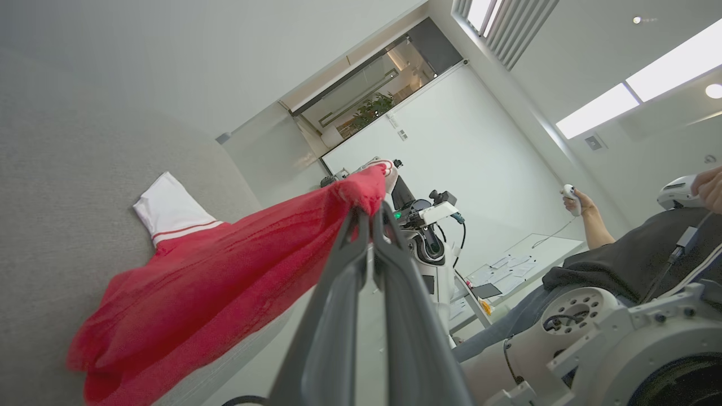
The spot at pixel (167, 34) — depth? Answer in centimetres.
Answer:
68.6 cm
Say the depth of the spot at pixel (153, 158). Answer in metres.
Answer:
0.461 m
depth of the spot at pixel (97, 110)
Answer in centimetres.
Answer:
40.3 cm
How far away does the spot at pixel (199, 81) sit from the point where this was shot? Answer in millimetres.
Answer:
871 mm
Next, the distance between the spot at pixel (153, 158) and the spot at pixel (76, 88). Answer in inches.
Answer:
5.5 in
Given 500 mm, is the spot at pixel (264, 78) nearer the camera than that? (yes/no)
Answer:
No
